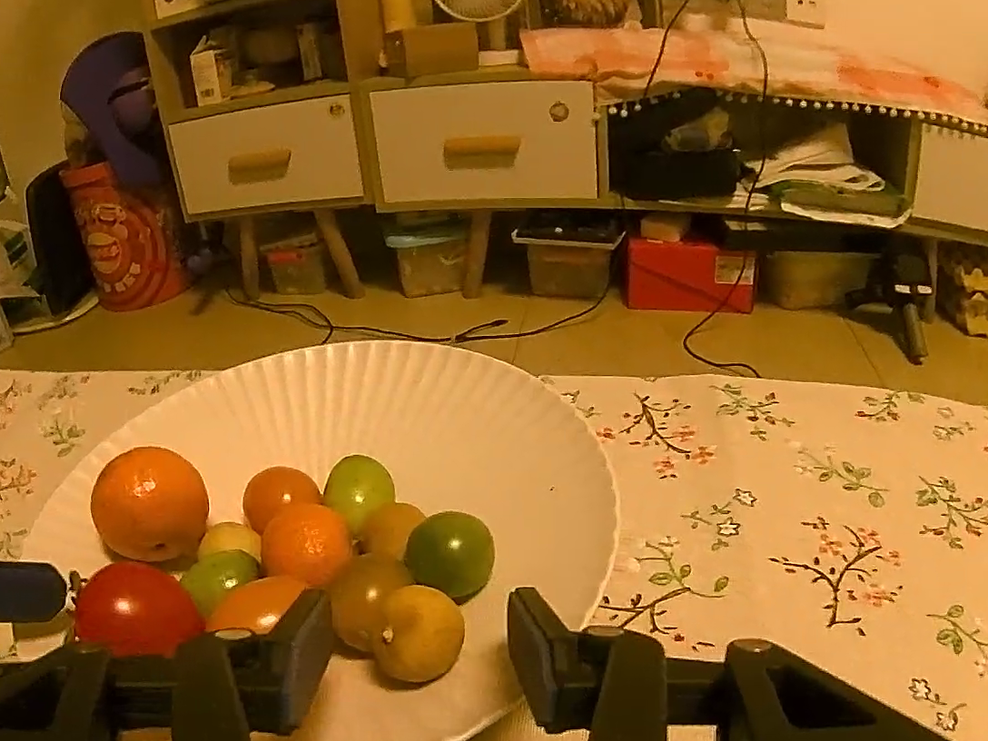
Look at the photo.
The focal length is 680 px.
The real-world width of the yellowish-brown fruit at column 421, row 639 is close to 0.02 m.
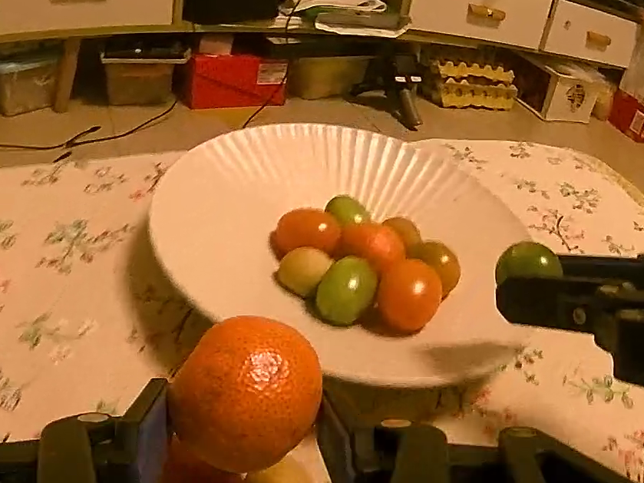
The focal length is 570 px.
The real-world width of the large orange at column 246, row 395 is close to 0.03 m.
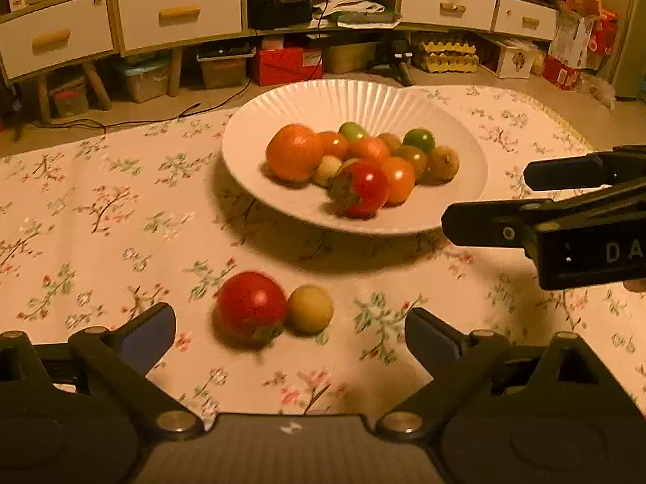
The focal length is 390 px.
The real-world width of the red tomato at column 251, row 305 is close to 0.04 m.
